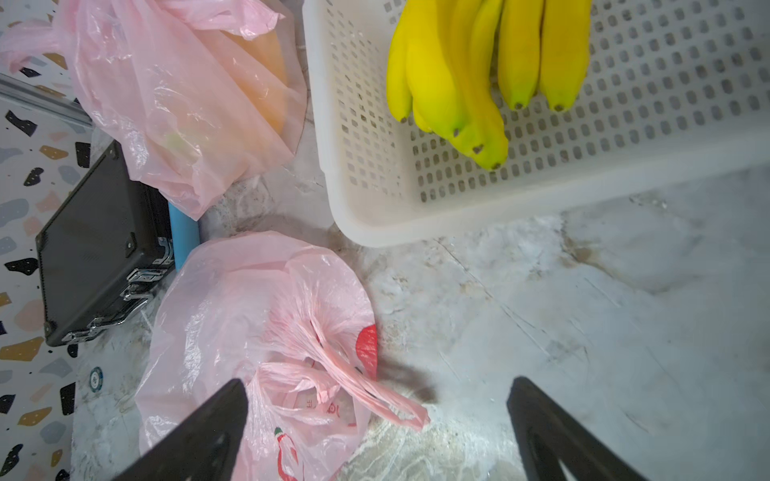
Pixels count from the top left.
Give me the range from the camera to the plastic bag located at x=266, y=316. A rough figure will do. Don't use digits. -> thirty-four centimetres
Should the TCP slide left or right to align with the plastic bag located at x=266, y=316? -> left
